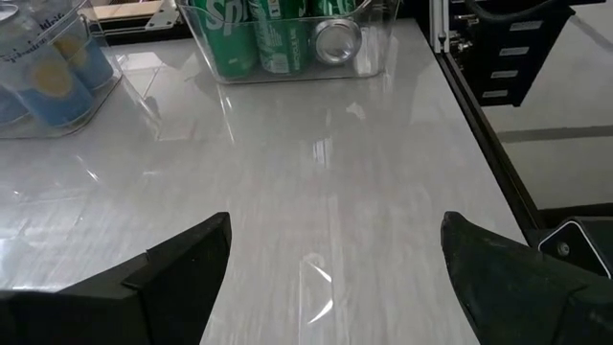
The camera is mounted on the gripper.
Q: Does the robot need to move its hand up or down, as its camera sees things, to point at the green can seen at <282, 34>?
A: up
Q: Does the robot need to move its hand up or down, as its camera sees things, to point at the silver lid seen at <337, 39>?
A: up
Q: Does the robot need to move its hand up or down, as its camera sees things, to point at the silver-topped can seen at <39, 80>?
A: up
Q: I need the approach-axis distance from the fingertips to the silver lid seen at <337, 39>. Use cm.
A: 29.7
Q: Could you work out how far sideways the hand must move to line up with the silver-topped can seen at <39, 80>? Use cm. Positive means left.
A: 30.6
Q: Quick one: is the silver lid seen at <337, 39> leftward of the tool tip? Reply YES or NO.
A: NO.
